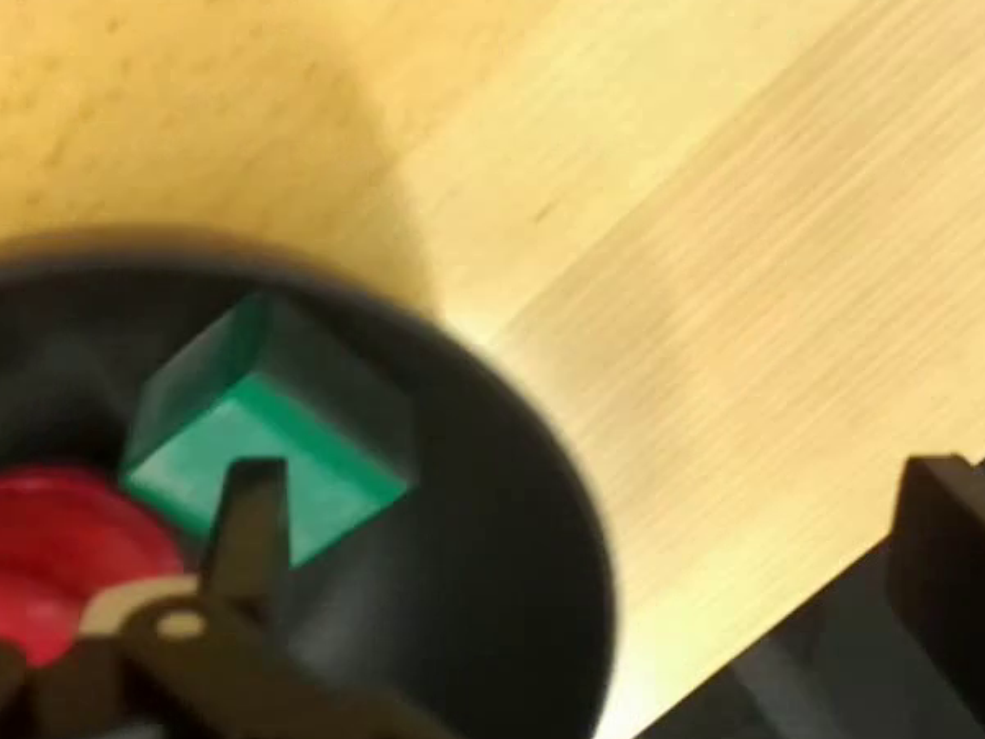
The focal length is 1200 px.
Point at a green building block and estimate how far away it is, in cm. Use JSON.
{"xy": [230, 431], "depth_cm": 19.9}
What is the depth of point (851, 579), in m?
1.516
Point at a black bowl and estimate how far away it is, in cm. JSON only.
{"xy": [500, 544], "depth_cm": 23.0}
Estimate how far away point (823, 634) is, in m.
1.600
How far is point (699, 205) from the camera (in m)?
0.247
